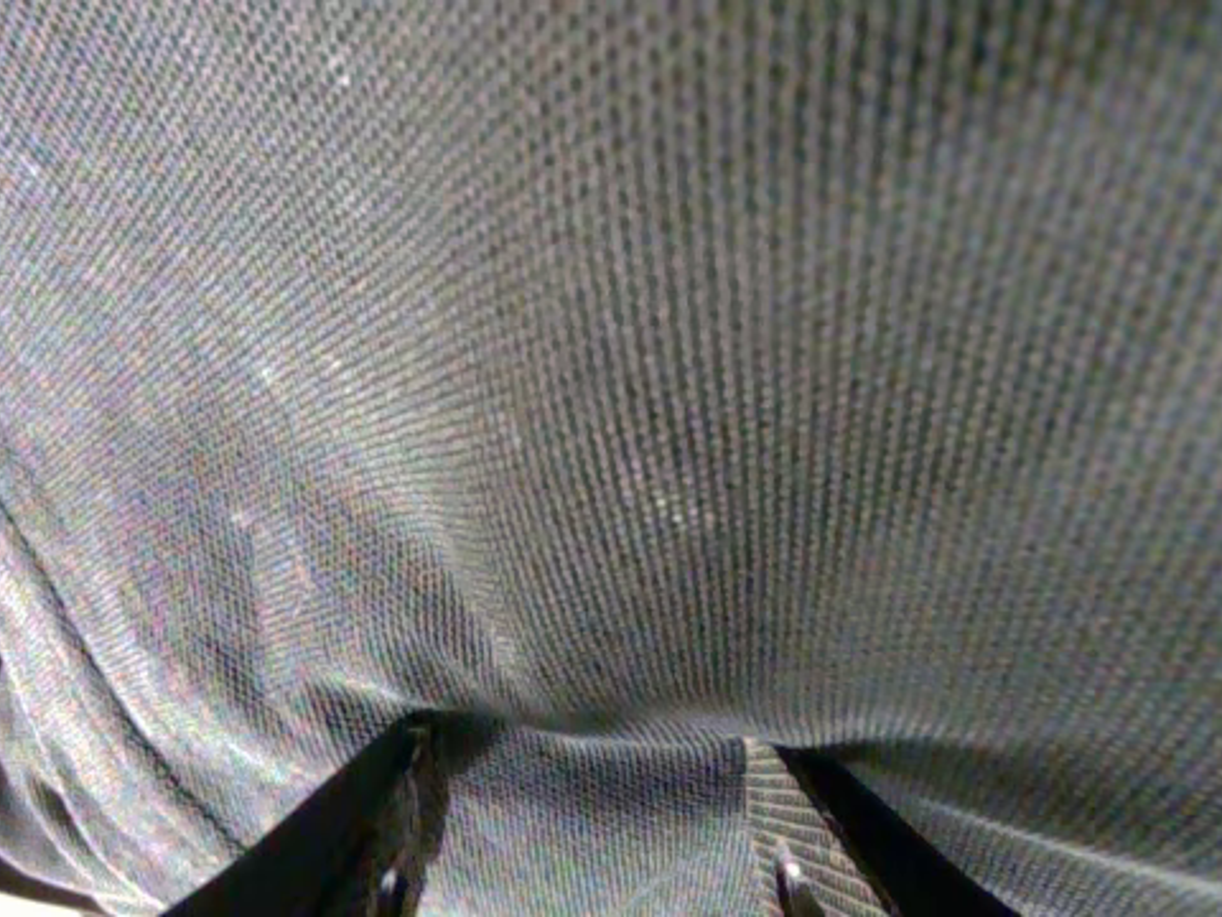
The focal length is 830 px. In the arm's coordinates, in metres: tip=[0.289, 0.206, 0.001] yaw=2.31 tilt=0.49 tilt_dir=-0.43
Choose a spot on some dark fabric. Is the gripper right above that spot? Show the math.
Dark fabric: at (660, 380)
Going straight down, the gripper lands at: (601, 751)
Offset right in the picture ~ 0.005 m
Offset up in the picture ~ 0.051 m
Picture right, in the arm's axes = (cos(yaw), sin(yaw)) = (cos(2.31), sin(2.31)) = (-0.674, 0.739)
Picture up, in the arm's axes = (-sin(yaw), cos(yaw)) = (-0.739, -0.674)
Move = offset right * picture right + offset up * picture up = 0.005 * (-0.674, 0.739) + 0.051 * (-0.739, -0.674) = (-0.041, -0.031) m
Goal = tip + move = (0.289, 0.206) + (-0.041, -0.031) = (0.248, 0.175) m
Length of the move = sqrt((-0.041)**2 + (-0.031)**2) = 0.051 m
Lined up (within 0.02 m)? 0.051 >= 0.02, so no
